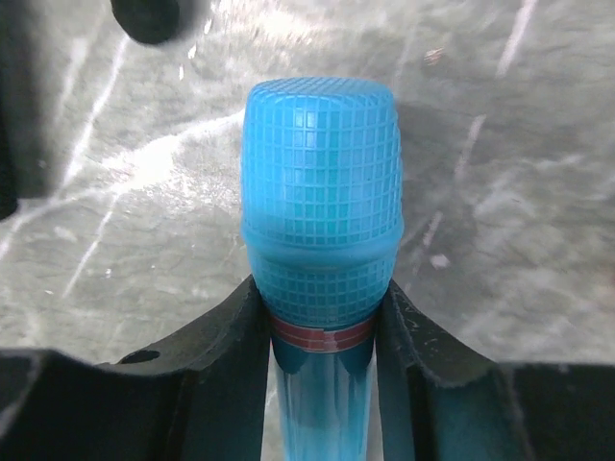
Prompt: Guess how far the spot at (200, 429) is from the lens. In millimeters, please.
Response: 66mm

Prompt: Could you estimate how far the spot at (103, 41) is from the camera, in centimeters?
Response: 15.4cm

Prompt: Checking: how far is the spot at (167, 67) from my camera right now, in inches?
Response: 6.1in

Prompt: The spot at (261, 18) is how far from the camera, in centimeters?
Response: 14.7cm

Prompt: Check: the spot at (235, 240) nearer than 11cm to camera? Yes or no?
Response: no

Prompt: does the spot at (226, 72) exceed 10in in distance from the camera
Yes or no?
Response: no

